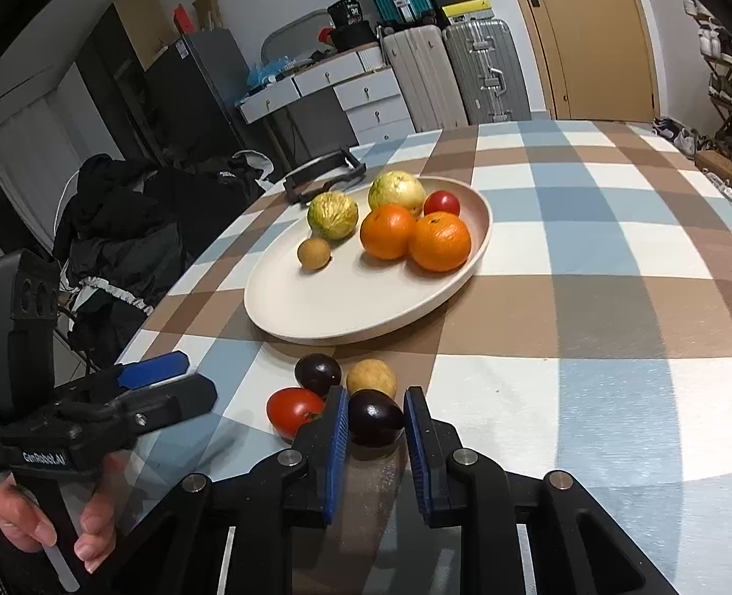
<question>Find the distance between the point at (523,102) and the camera.</question>
<answer>127.2 cm</answer>
<question>Find the distance between the point at (301,320) and the camera.</question>
<answer>22.5 cm</answer>
<question>Find the distance between the tablecloth seen at (592,293) and the camera.</question>
<answer>15.3 cm</answer>
